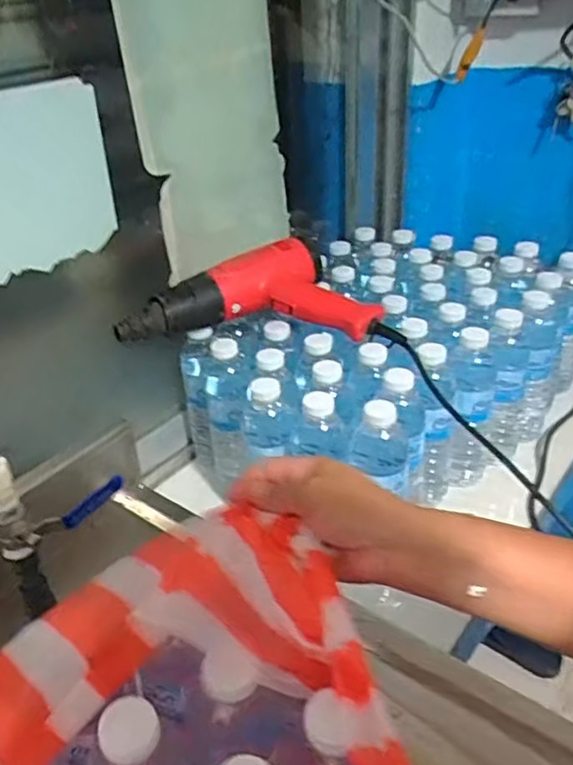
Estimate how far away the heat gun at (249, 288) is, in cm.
73.9
